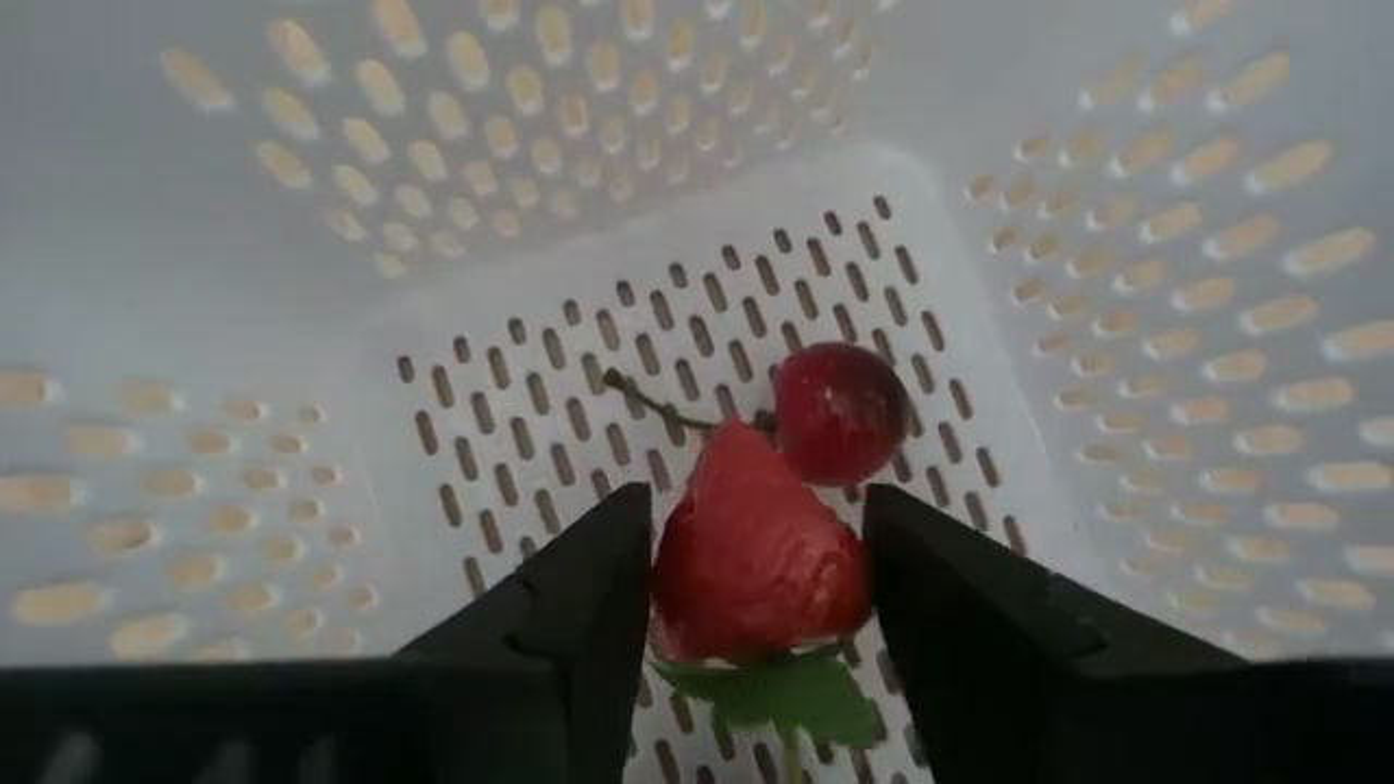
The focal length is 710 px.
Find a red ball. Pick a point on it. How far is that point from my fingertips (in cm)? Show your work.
Where the fingertips would meet: pixel (767, 521), depth: about 11.0 cm
Red ball: pixel (839, 410), depth: about 11.8 cm
Forward = object depth - fingertip depth = 11.8 - 11.0 = 0.8 cm
Right of the fingertips: about 1.3 cm
Down from the fingertips: about -1.7 cm
Distance = sqrt(forward^2 + right^2 + down^2) = sqrt(0.8^2 + 1.3^2 + (-1.7)^2) = 2.3 cm
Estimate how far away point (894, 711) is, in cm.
13.0
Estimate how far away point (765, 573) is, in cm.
8.7
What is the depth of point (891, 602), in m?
0.094
